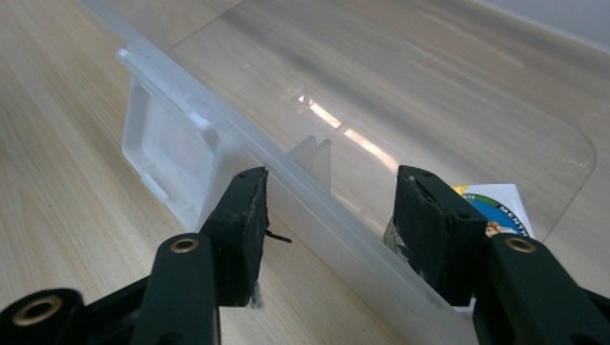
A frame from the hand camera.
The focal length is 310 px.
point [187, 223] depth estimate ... 135 millimetres
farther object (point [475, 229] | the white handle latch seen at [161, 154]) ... the white handle latch seen at [161, 154]
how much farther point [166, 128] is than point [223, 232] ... 72 millimetres
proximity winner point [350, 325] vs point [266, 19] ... point [350, 325]
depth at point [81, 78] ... 267 millimetres
